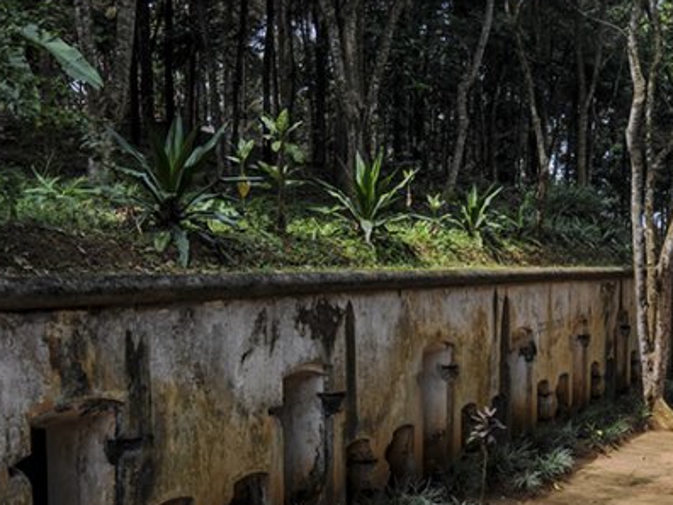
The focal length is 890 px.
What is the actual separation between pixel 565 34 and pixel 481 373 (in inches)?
625

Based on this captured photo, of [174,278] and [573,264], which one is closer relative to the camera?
[174,278]

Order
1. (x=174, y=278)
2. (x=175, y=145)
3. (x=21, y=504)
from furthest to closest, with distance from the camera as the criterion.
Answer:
(x=175, y=145)
(x=174, y=278)
(x=21, y=504)

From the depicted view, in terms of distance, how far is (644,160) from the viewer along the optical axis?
49.5 feet

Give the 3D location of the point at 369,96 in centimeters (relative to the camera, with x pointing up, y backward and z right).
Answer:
(265, -1535, 57)

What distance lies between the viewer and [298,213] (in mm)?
11858

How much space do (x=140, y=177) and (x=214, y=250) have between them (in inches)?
37.5

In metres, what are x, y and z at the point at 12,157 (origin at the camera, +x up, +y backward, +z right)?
(1.45, -13.91, -4.97)

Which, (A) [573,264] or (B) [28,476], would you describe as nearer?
(B) [28,476]

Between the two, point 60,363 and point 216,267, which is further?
point 216,267

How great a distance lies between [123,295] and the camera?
6.51m

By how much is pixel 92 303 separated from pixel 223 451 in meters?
1.87

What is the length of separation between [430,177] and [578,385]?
969 centimetres

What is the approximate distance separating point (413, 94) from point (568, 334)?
410 inches

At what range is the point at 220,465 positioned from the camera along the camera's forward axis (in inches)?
290

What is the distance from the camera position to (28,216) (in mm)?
7247

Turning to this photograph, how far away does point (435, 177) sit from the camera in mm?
24302

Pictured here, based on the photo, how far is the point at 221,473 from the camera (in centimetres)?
738

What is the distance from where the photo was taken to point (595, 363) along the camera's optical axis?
15.7 metres

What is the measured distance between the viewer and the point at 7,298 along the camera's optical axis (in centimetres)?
573

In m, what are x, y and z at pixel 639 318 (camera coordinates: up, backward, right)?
(-1.05, -14.01, 4.82)

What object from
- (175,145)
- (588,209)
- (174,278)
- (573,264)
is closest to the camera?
(174,278)

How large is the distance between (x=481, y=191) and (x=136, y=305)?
14912 mm
